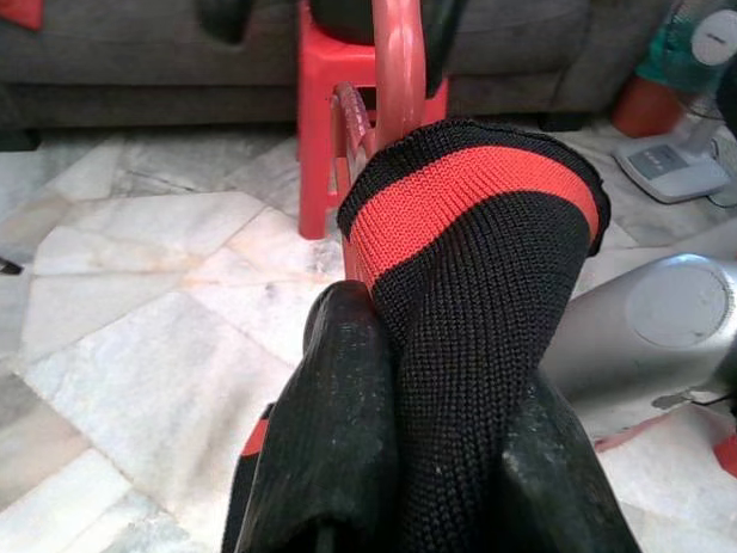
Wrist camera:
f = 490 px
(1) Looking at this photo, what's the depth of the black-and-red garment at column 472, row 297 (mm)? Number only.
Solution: 65
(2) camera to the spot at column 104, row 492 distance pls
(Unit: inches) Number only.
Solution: 31.6
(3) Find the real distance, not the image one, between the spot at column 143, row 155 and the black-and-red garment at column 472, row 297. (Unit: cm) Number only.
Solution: 143.0
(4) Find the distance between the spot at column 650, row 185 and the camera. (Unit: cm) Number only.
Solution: 130.7
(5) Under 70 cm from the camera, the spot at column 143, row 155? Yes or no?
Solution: No
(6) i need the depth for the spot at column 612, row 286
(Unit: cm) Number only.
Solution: 32.3
